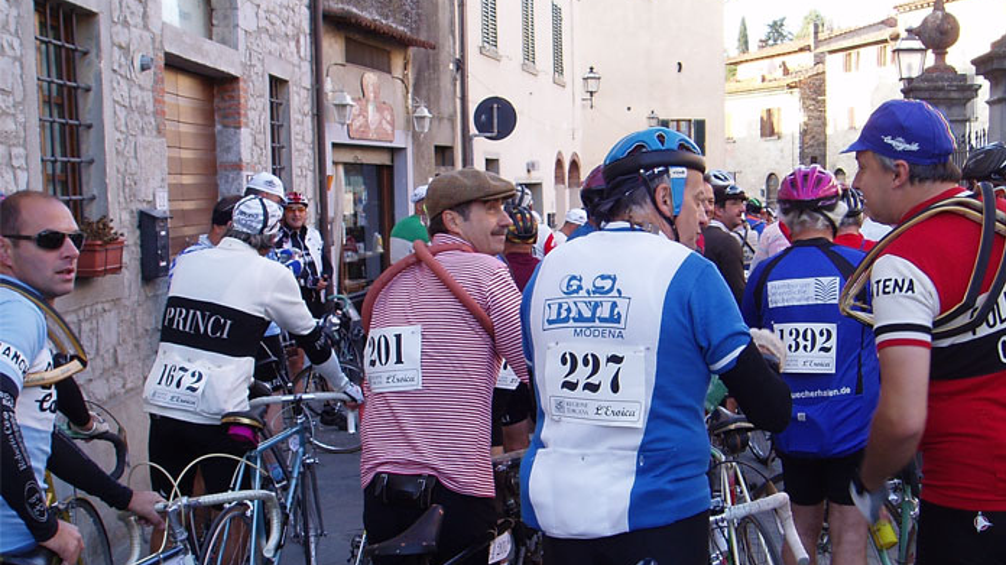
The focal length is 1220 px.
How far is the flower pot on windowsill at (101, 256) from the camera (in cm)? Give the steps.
Edge pixels: (78, 262), (124, 262)
True span ≈ 26.6 cm
Span in the image = 124 - 78 = 46 px
Depth = focal length × true span / span in the image = 1220 × 26.6 / 46 = 705.5 cm
